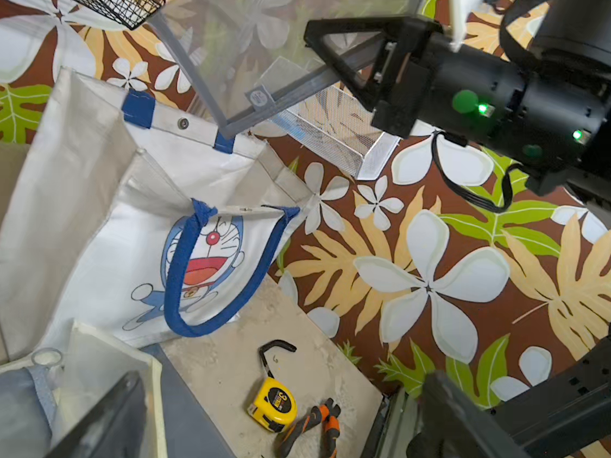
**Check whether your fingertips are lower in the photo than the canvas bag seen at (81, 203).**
yes

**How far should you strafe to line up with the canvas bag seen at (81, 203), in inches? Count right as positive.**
-7.6

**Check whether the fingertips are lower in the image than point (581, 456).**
no

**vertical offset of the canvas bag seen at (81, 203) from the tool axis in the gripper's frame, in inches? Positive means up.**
-3.2

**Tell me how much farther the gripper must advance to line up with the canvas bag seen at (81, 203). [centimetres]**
24.3

